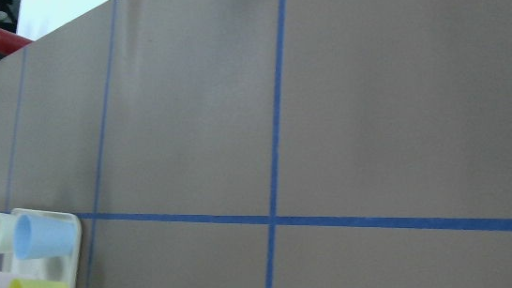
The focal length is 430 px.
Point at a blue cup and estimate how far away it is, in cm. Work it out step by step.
Pixel: (41, 236)
Edges: (45, 218), (45, 257)
Apparent span = 257 - 218 = 39 px
True span ≈ 6.5 cm
Distance = focal length * true span / apparent span = 430 * 6.5 / 39 = 71.7 cm
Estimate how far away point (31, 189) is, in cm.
91.2
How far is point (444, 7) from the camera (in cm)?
39.7
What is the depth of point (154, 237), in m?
0.63
